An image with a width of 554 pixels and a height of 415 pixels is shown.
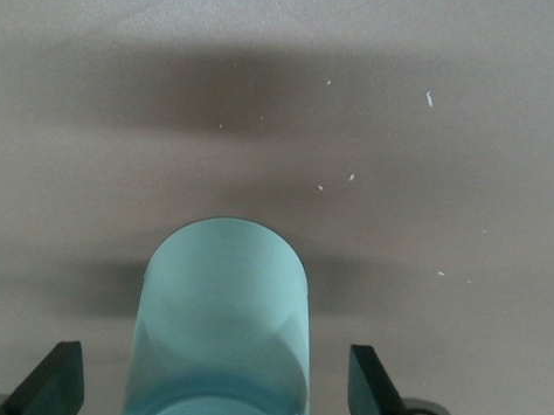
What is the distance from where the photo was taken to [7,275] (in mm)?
195

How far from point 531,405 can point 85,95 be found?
0.26 m

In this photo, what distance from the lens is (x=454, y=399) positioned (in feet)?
0.79

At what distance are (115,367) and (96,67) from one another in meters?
0.14

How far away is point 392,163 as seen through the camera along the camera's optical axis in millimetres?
188

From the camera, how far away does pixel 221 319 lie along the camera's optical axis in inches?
5.38

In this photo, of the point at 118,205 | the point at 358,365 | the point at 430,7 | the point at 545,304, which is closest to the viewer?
the point at 358,365

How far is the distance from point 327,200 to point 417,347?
91 millimetres

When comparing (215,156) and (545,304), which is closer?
(215,156)

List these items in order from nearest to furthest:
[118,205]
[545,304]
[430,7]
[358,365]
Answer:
[358,365] → [430,7] → [118,205] → [545,304]

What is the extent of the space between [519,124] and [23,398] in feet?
0.64

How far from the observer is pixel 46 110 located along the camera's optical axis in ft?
0.56

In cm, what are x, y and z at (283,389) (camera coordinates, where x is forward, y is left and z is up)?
(12.6, -0.2, -5.0)

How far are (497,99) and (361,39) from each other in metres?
0.06

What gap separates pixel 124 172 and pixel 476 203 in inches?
5.86

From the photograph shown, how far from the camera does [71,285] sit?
0.20 m

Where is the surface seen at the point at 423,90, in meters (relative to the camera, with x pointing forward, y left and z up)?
(0.178, -0.057, 0.046)

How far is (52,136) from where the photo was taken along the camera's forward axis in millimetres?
174

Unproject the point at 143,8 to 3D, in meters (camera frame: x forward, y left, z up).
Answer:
(0.159, 0.049, 0.072)

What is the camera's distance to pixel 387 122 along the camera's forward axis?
181 mm

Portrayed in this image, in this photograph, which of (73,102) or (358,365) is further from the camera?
(73,102)

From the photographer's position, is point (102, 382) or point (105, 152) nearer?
point (105, 152)

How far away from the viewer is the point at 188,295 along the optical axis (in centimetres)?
14.9
